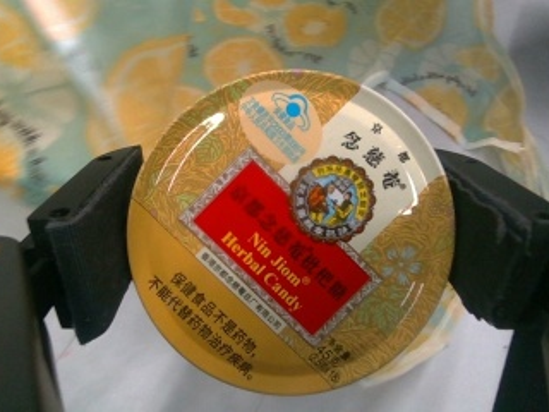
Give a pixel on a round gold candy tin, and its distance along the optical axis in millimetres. (292, 232), 73 millimeters
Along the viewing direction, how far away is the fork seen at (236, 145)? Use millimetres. Not in the image
